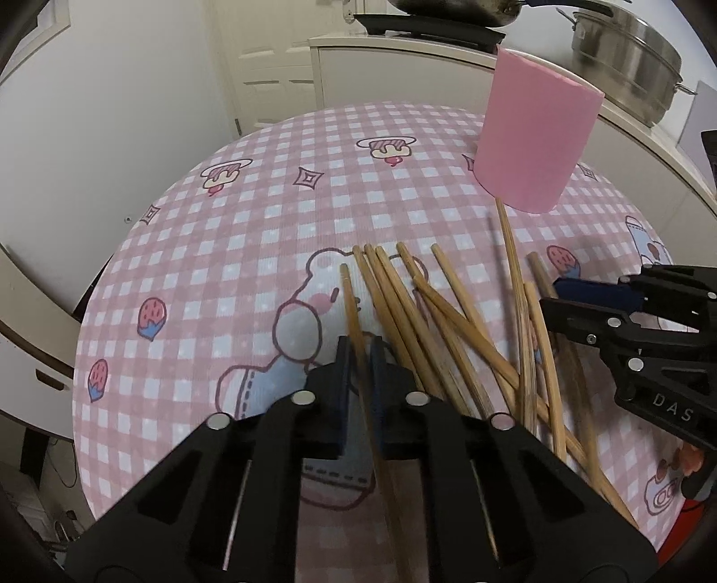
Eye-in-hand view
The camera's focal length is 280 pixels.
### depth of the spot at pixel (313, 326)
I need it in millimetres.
134

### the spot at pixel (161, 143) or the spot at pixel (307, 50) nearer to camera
spot at pixel (307, 50)

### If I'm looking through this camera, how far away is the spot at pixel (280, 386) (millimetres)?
117

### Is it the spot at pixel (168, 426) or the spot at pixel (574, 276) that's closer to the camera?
spot at pixel (168, 426)

